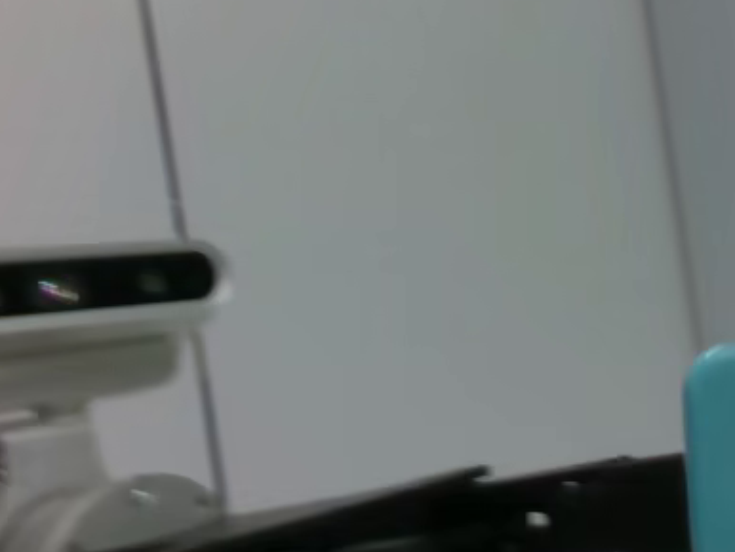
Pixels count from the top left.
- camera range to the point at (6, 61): 29 in
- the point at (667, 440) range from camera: 33 in
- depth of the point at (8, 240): 30 in
